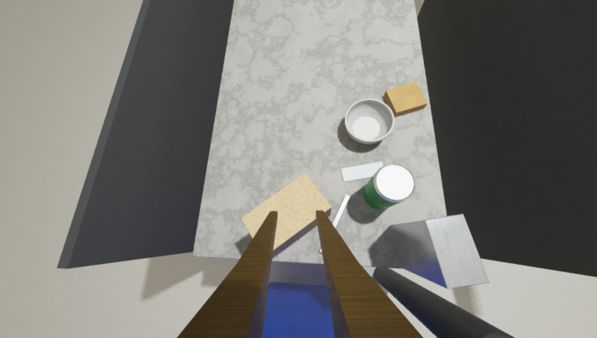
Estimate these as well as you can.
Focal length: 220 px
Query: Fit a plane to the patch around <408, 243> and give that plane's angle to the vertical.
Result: Approx. 0 degrees
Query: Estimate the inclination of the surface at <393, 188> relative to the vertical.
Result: Approx. 90 degrees
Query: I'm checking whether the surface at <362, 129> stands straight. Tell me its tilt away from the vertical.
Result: Approx. 90 degrees
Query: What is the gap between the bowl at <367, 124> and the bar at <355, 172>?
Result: Approx. 44 millimetres
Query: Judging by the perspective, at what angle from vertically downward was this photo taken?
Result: Approx. 18 degrees
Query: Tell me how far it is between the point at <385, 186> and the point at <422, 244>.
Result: Approx. 98 millimetres
